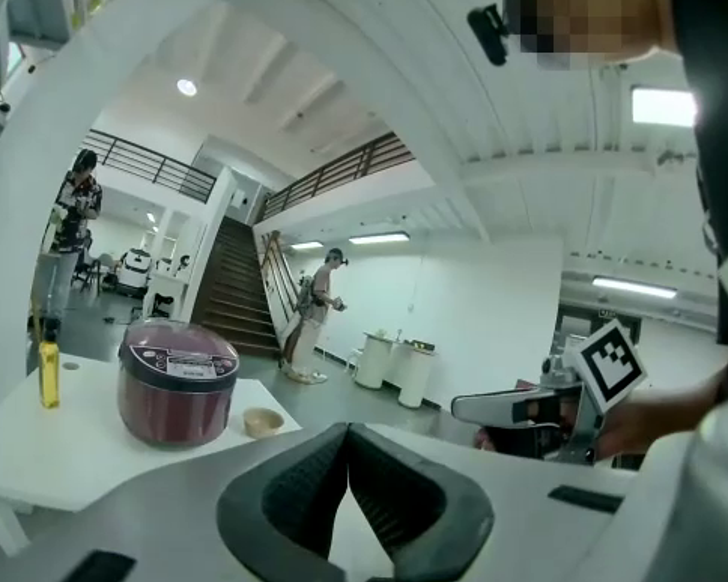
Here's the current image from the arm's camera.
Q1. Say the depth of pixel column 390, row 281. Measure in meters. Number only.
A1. 3.953

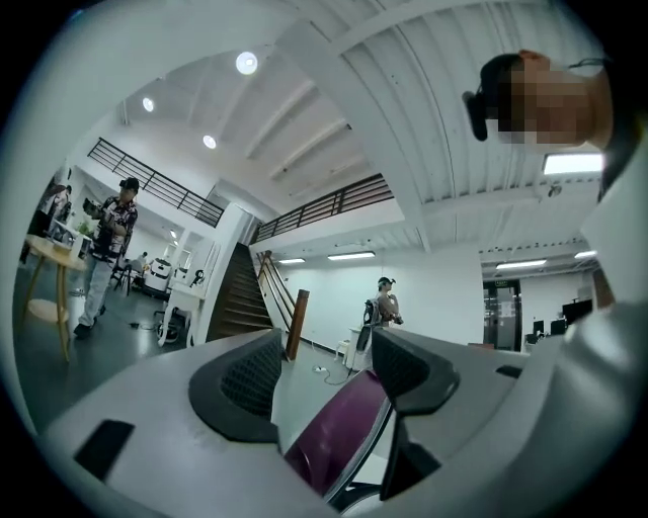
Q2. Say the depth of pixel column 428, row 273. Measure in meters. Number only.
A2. 2.672

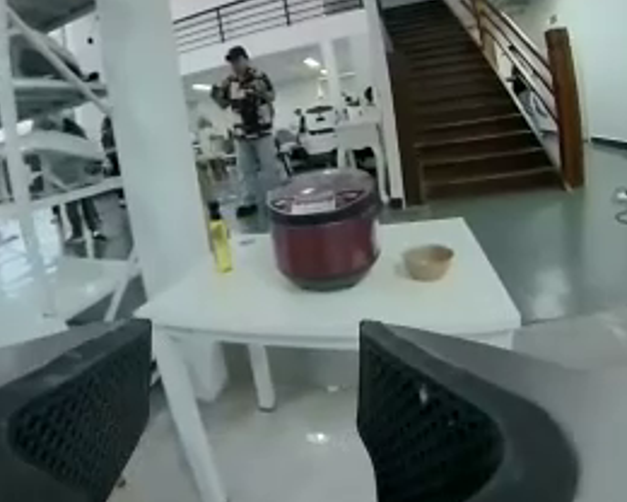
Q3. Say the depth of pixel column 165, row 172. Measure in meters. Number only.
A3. 1.332

